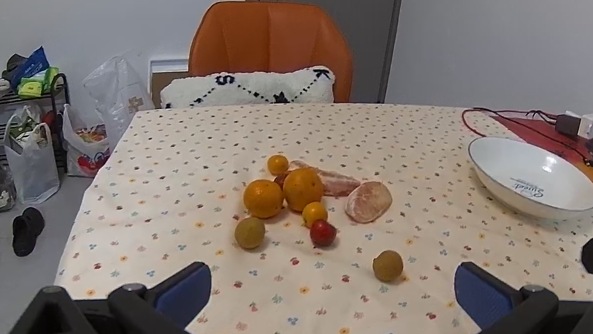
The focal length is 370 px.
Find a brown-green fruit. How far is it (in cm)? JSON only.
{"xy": [387, 266], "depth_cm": 29.9}
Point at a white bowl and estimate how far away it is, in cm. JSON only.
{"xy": [525, 176], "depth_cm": 51.0}
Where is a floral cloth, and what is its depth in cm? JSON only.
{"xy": [164, 205], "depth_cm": 35.2}
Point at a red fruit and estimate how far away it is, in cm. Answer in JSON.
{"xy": [321, 232], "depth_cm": 32.7}
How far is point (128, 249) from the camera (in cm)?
28.8
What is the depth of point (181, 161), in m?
0.435
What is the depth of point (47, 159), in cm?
134.2
